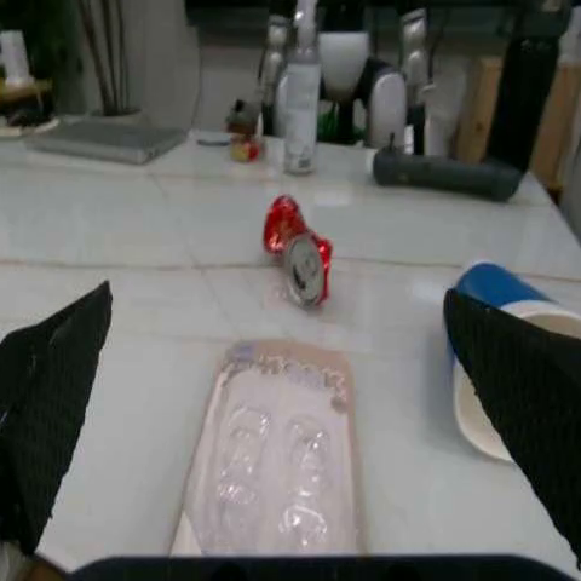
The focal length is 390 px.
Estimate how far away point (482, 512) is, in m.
0.23
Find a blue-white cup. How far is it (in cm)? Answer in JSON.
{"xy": [485, 281], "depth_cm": 29.5}
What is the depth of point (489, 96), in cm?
176.3
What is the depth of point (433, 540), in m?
0.22
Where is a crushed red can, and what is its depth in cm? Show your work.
Pixel: (310, 272)
Edge pixels: (273, 202), (327, 297)
Size in the image = √((327 - 273)² + (297 - 202)²) = 109 px
True size ≈ 11.3 cm
Depth = focal length · true size / size in the image = 390 · 11.3 / 109 = 40.4 cm
